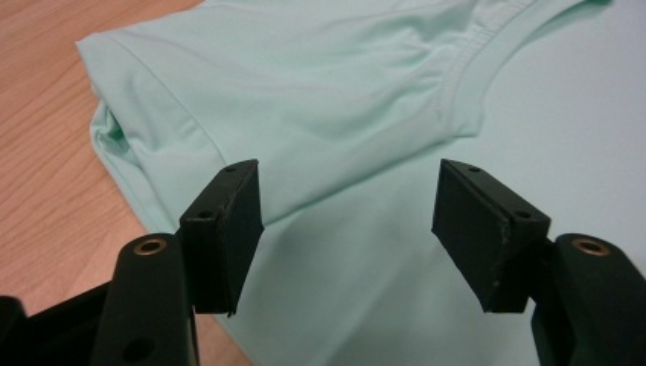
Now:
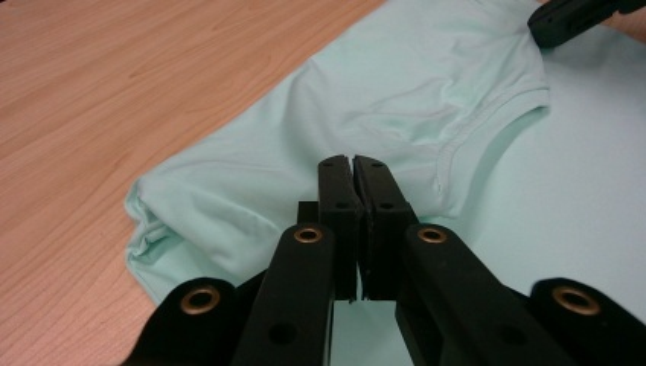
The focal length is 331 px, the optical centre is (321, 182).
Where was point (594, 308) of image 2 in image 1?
on the gripper
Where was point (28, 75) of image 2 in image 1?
out of view
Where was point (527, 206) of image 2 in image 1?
[583, 103]
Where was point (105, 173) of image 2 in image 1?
[73, 60]
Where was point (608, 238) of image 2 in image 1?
out of view
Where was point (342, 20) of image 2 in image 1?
out of view
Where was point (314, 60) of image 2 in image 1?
out of view
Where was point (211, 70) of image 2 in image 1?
out of view
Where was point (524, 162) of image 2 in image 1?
[580, 55]
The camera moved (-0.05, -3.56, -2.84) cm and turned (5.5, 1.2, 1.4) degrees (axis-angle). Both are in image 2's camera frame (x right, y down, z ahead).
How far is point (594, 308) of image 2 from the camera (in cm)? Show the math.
Match in image 1: it moves with the camera, so can't triangulate
Depth ≈ 5.6 cm
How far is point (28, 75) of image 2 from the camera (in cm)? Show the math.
Match in image 1: out of view, so can't triangulate
Depth ≈ 23.9 cm
